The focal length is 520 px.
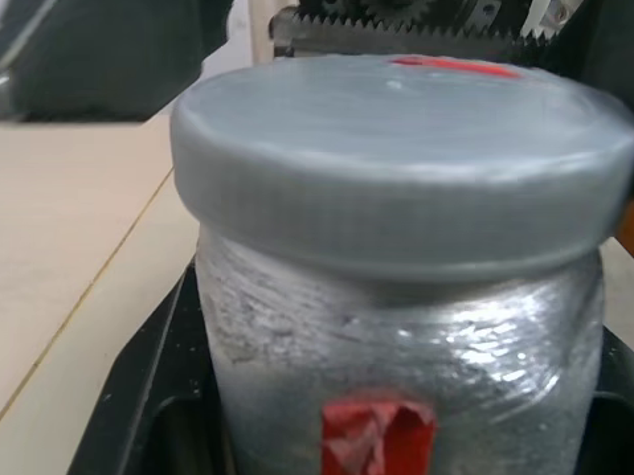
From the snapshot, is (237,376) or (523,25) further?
(523,25)

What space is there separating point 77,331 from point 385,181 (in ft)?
0.95

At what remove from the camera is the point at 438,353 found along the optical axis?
0.05m

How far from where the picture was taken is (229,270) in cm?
5.6

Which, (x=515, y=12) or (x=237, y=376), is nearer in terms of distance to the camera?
(x=237, y=376)

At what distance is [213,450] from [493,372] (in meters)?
0.03

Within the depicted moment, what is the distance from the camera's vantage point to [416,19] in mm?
104

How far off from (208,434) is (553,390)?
0.128 feet

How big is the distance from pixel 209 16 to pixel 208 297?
58 millimetres

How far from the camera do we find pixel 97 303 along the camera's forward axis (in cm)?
31.3

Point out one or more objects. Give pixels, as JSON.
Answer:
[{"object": "jar", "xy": [400, 401]}]

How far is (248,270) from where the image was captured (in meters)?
0.06

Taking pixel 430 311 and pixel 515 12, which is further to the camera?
pixel 515 12

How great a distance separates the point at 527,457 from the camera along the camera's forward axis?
5.8 centimetres

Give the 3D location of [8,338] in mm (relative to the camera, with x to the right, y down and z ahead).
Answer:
(-174, 57, 290)

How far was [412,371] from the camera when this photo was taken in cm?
5.4

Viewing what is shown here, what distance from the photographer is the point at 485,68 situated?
2.77 inches

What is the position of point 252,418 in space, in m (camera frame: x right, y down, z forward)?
(-0.007, 0.020, 0.059)
